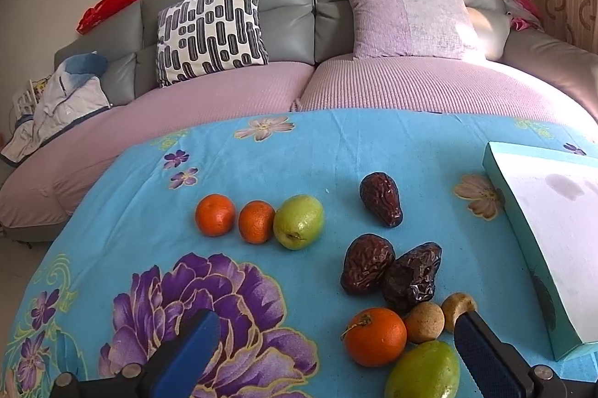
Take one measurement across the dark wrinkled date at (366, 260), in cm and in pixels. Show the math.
Real size ≈ 4.4 cm
Edges: (347, 293), (380, 237)
Size in the image = √((380 - 347)² + (293 - 237)²) = 65 px
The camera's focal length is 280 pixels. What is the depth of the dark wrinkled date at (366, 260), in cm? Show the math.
Depth = focal length × real size / size in the image = 280 × 4.4 / 65 = 19.0 cm
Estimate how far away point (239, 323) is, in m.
0.177
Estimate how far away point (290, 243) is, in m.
0.216
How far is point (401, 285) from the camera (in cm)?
16.5
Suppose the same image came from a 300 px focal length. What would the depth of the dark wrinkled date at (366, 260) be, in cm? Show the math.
Depth = focal length × real size / size in the image = 300 × 4.4 / 65 = 20.3 cm
